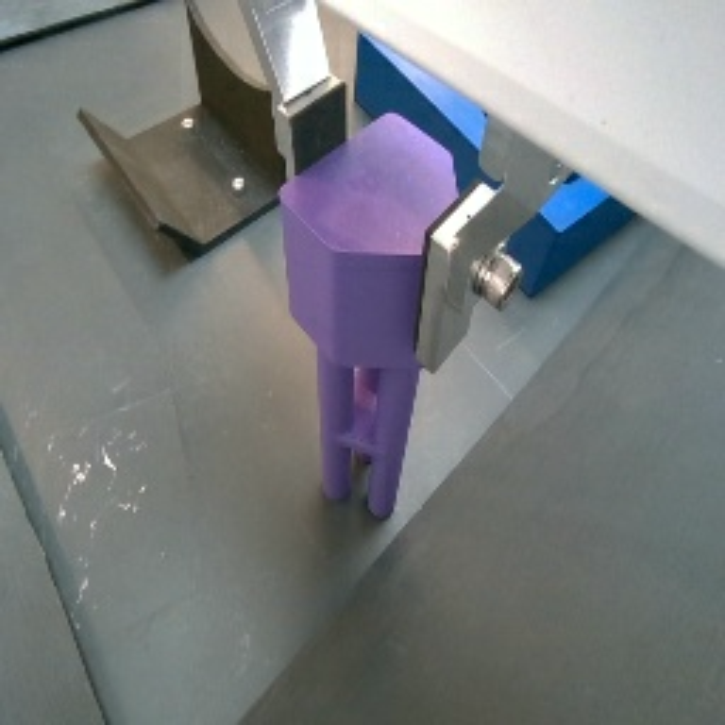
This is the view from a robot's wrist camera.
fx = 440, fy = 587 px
Operator: Check which of the spot at pixel column 559, row 312 and the spot at pixel column 647, row 497 is farther from the camera.
a) the spot at pixel column 647, row 497
b) the spot at pixel column 559, row 312
Robot: b) the spot at pixel column 559, row 312
Operator: Estimate depth: the spot at pixel column 406, row 652.
a) 8.5 cm
b) 17.4 cm
Robot: b) 17.4 cm
Operator: If I'm looking through this camera, how far away is the spot at pixel column 372, row 624?
a) 19.5 cm
b) 40.4 cm
c) 9.4 cm
Robot: a) 19.5 cm
Operator: Would you say the spot at pixel column 284, row 406 lies more than 40 cm from where the camera is?
a) No
b) Yes
Robot: a) No
